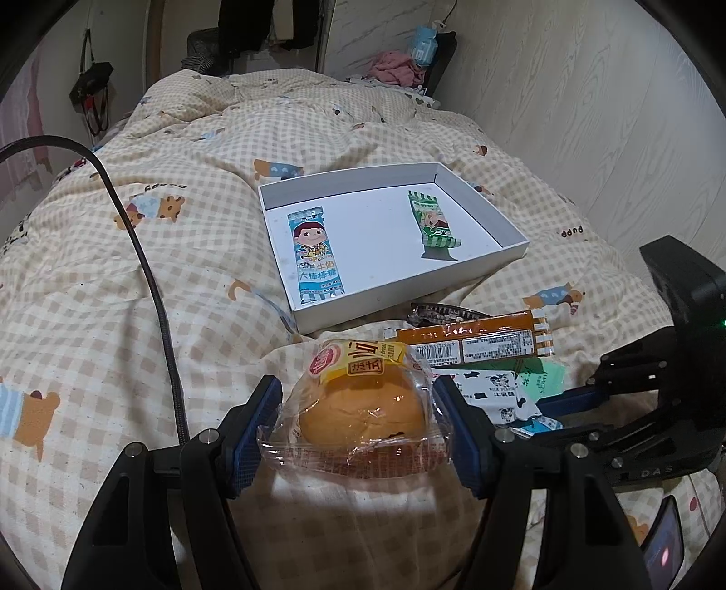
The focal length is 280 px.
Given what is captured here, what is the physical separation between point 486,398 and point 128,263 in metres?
0.271

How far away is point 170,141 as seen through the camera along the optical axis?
1.176 ft

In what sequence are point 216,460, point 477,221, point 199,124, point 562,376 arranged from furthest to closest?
point 199,124 → point 477,221 → point 562,376 → point 216,460

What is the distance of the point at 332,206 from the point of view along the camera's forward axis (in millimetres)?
335

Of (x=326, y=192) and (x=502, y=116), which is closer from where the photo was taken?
(x=326, y=192)

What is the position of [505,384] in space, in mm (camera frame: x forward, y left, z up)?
(174, -107, -53)

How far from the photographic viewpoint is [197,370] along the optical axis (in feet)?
0.385

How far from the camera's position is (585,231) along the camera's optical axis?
0.316m

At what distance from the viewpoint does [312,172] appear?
1.105 feet

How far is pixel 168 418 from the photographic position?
0.313 ft

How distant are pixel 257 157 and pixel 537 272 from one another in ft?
1.220

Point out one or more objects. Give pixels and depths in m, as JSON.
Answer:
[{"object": "white tray", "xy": [407, 297], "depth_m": 0.248}, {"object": "bun", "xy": [364, 409], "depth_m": 0.095}]

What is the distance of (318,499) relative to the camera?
0.097 meters

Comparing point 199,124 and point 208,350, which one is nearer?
point 208,350

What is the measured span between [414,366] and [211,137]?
47.7 centimetres

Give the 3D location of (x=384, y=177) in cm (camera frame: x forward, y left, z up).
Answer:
(35.6, -3.9, 18.4)

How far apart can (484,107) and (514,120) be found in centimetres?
23.1

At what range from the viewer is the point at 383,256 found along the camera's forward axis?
29.0 centimetres
